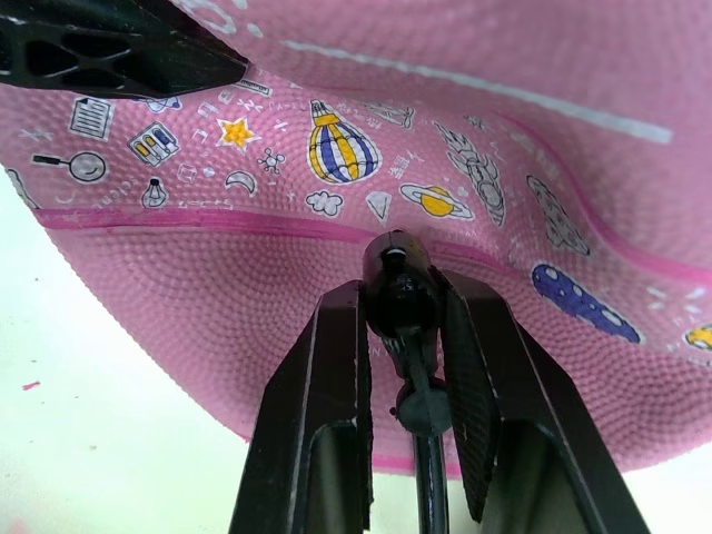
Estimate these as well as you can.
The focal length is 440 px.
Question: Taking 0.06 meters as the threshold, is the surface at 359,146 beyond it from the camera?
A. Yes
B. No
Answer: A.

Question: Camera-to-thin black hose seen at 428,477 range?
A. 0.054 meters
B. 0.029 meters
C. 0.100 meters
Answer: C.

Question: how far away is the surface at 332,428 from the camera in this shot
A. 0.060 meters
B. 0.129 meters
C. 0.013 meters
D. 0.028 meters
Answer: A.

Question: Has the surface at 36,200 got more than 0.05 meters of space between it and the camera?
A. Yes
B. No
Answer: A.

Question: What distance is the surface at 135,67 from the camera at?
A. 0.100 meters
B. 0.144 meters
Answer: A.

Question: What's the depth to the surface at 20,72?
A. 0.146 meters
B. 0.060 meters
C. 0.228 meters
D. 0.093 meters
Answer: D.

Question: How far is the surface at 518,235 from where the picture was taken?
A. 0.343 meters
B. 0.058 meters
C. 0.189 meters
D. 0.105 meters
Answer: D.

